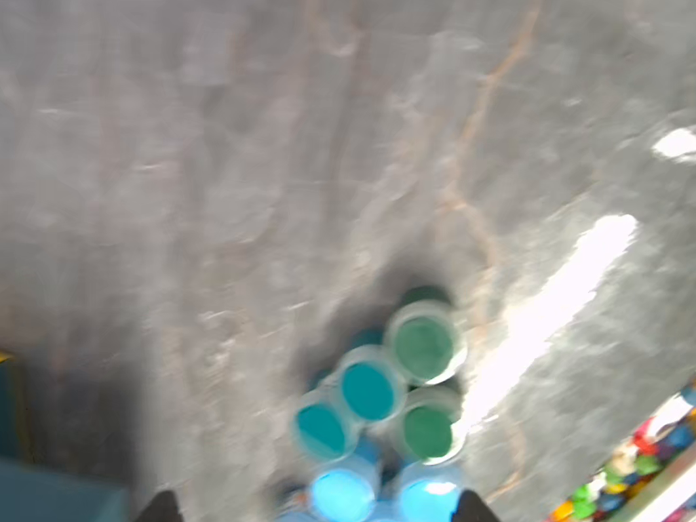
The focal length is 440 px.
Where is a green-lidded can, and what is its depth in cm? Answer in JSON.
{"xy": [424, 340], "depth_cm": 19.2}
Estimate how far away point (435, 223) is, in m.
0.21
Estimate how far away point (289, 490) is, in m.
0.28
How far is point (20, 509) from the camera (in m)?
0.20
